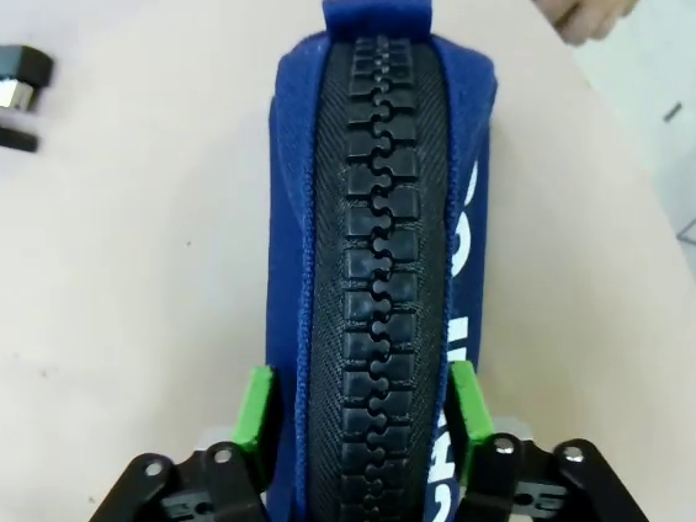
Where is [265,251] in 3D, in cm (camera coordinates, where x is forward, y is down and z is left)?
(18.6, -0.4, 3.4)

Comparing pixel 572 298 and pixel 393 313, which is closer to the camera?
pixel 393 313

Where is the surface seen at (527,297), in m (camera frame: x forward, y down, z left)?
(0.173, 0.014, -0.073)

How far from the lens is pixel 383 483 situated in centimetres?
9.2

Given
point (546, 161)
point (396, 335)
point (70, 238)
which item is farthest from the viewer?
point (70, 238)

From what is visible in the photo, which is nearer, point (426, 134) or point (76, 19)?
point (426, 134)

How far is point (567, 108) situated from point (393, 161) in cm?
11.8

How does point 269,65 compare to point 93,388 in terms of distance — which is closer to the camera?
point 269,65

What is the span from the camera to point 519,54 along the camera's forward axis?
166 millimetres

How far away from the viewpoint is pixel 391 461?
0.302 feet

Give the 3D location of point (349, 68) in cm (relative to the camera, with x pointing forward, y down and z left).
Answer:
(9.9, -4.5, 0.0)

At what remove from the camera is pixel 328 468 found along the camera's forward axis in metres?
0.09

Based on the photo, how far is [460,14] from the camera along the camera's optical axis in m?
0.17

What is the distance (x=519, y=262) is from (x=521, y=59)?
8.5cm

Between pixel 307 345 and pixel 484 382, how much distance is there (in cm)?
11.0

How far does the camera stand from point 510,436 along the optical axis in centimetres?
9.7

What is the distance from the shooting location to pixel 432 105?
9.7 cm

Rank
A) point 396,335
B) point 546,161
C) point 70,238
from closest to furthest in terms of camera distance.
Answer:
point 396,335, point 546,161, point 70,238

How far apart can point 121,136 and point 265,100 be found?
0.241 ft

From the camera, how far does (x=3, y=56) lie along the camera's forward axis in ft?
0.55

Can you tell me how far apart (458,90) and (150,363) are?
178 millimetres

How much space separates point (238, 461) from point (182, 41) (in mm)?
180

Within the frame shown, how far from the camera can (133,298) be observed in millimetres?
194
